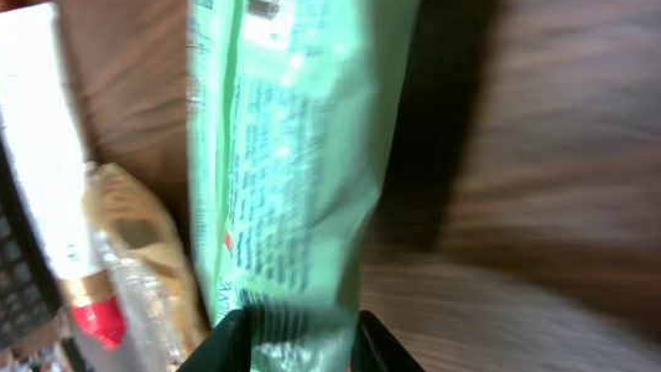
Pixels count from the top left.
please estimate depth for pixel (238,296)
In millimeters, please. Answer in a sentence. Pixel (238,296) appears at a camera distance of 88 mm.
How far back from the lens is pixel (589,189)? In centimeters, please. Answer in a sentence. Relative to the camera, pixel (589,189) sits at a depth of 7.9 cm.
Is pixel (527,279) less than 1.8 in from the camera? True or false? false
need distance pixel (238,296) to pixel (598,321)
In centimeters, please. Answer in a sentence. Taking depth into account, pixel (238,296) and pixel (598,321) are 7.5 cm apart.
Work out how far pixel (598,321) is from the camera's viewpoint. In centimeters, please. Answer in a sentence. From where the picture was taken, pixel (598,321) is about 8.6 cm away.
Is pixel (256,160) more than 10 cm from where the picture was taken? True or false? false
